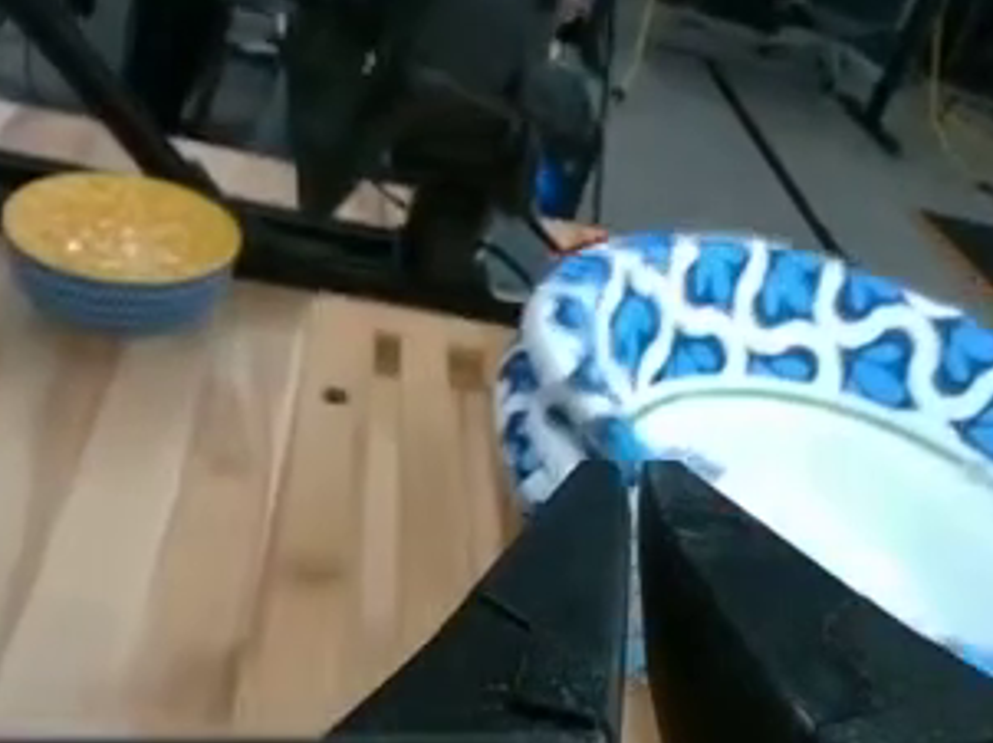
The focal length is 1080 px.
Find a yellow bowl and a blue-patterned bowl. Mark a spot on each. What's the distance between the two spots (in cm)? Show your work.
Yellow bowl: at (120, 228), depth ≈ 60.7 cm
Blue-patterned bowl: at (968, 484), depth ≈ 31.3 cm
Gap across the image ≈ 38.1 cm
Depth gap = 60.7 - 31.3 = 29.4 cm
Total distance = √(gap across the image² + depth gap²) = √(38.1² + 29.4²) = 48.1 cm
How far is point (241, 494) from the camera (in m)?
0.508
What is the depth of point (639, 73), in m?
4.644
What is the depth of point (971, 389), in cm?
31.9
